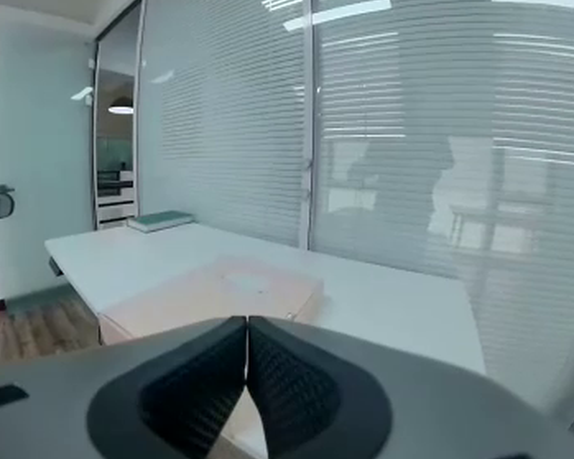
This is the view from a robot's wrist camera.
**Tell me the distance from the viewpoint to the point at (x=127, y=244). I need it in millimetres.**
approximately 730 mm

**Is the point at (x=236, y=380) nearer the camera than the point at (x=255, y=166), or is it the reverse?**
the point at (x=236, y=380)

**How far are the point at (x=255, y=166) and the point at (x=127, y=244) from each other? I need it in millimetres.**
approximately 531 mm

**Depth-wise, the point at (x=97, y=168) or the point at (x=158, y=191): which comes first?**
the point at (x=158, y=191)

**What is the distance between the camera and the point at (x=28, y=45)? I need it in millimetres.**
approximately 990 mm

**How far does the point at (x=51, y=262) lie from the point of view of this shot? I need it in millimetres.**
approximately 577 mm

